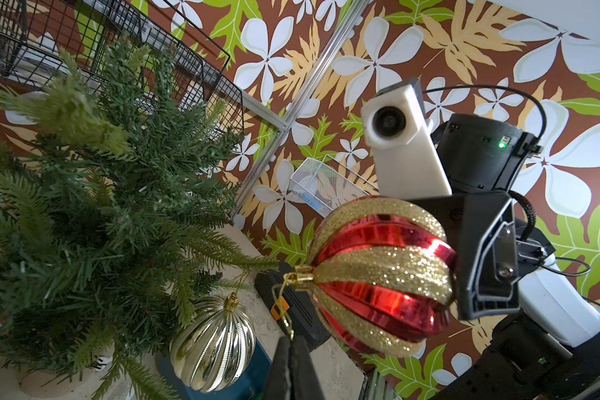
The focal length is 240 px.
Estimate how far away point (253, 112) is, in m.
0.76
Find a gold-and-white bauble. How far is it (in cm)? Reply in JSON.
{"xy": [213, 345], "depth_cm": 20.0}
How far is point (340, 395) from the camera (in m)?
0.60
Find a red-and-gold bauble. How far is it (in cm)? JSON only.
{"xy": [381, 277], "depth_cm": 9.8}
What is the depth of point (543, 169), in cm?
58.1
